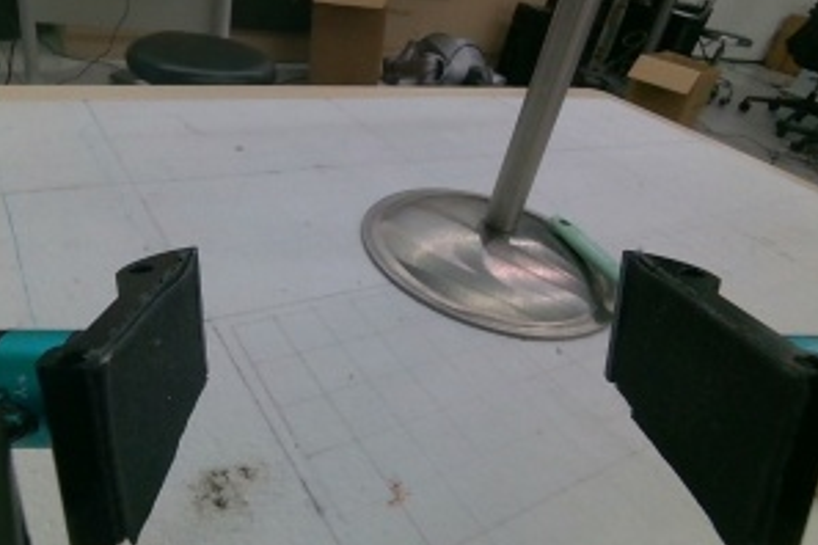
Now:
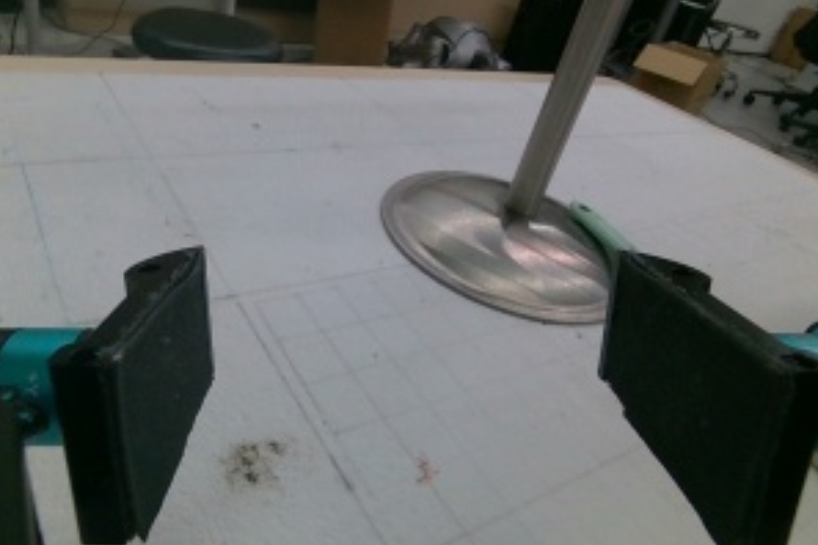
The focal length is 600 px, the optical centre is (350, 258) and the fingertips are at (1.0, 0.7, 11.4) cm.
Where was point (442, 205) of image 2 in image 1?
[423, 222]
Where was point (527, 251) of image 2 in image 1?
[507, 267]
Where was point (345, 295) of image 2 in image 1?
[322, 317]
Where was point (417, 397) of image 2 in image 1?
[391, 418]
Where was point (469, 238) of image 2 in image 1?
[449, 255]
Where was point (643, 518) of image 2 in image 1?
[618, 536]
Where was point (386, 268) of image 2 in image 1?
[365, 288]
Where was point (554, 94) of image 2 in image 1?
[529, 107]
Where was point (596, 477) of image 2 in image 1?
[571, 495]
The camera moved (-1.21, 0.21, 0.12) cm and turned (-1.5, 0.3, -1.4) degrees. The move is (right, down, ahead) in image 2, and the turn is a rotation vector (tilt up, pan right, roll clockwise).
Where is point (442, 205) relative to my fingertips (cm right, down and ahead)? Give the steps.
In image 1: (423, 222)
Lens distortion: small
Without the rotation = (423, 222) rotated by (1.5, -0.3, 1.4) degrees = (421, 208)
Disparity in x = 421 - 442 = -21 px
Pixels from centre = 421 - 350 = 71 px
Depth = (focal length * move right - pixels from centre * move ahead) / disparity = (600 * (-1.21) - 71 * 0.12) / (-21) = (-726 - 8.52) / (-21) = -734.52 / (-21) = 35.0 cm
Right of the camera = (x - centre x) * depth / focal length = (442 - 350) * 35.0 / 600 = 5.4 cm
Down from the camera = (y - centre y) * depth / focal length = (205 - 258) * 35.0 / 600 = -3.1 cm
Offset = (right, down, depth) - fingertips = (5.4, -3.1, 35.0) - (1.0, 0.7, 11.4) = (4.4, -3.8, 23.6) cm
Between the fingers? no
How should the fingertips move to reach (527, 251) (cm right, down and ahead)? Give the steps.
In image 1: (507, 267)
Lens distortion: small
Without the rotation = (507, 267) rotated by (1.5, -0.3, 1.4) degrees = (504, 255)
Disparity in x = 504 - 527 = -23 px
Pixels from centre = 504 - 350 = 154 px
Depth = (focal length * move right - pixels from centre * move ahead) / disparity = (600 * (-1.21) - 154 * 0.12) / (-23) = (-726 - 18.48) / (-23) = -744.48 / (-23) = 32.4 cm
Right of the camera = (x - centre x) * depth / focal length = (527 - 350) * 32.4 / 600 = 9.6 cm
Down from the camera = (y - centre y) * depth / focal length = (251 - 258) * 32.4 / 600 = -0.4 cm
Offset = (right, down, depth) - fingertips = (9.6, -0.4, 32.4) - (1.0, 0.7, 11.4) = (8.6, -1.1, 21.0) cm
Between the fingers? no
